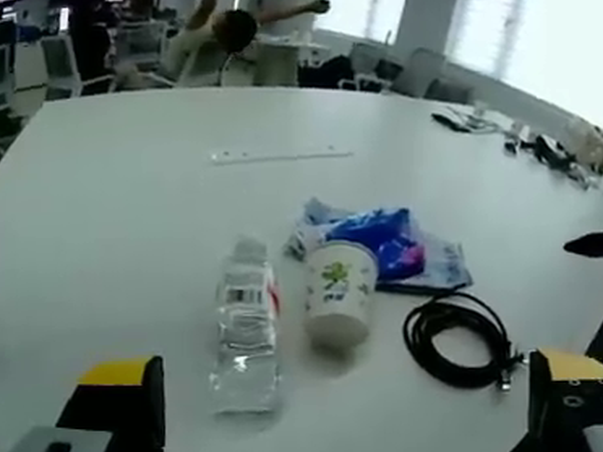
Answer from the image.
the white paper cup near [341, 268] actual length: 10.1 cm
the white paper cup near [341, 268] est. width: 5.6 cm
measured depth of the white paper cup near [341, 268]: 30.3 cm
